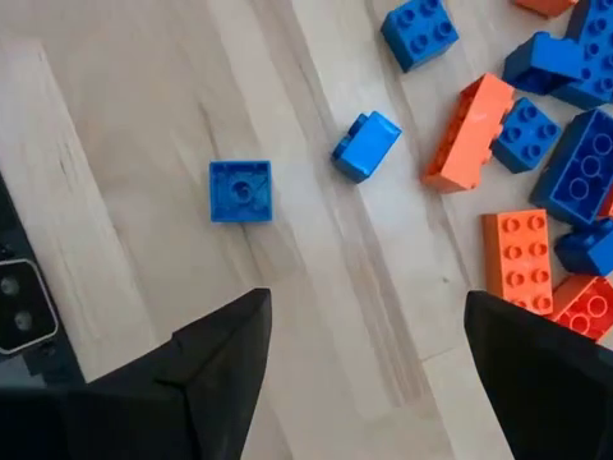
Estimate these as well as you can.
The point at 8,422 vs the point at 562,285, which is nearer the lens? The point at 8,422.
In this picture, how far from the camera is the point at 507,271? Around 238 millimetres.
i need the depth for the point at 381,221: Around 251 millimetres.
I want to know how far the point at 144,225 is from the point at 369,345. Around 150 millimetres.
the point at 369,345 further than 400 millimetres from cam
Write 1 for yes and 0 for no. 0
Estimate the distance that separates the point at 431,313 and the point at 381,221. Around 66 millimetres.
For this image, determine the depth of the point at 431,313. Around 254 millimetres.
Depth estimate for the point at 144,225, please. Around 242 millimetres.
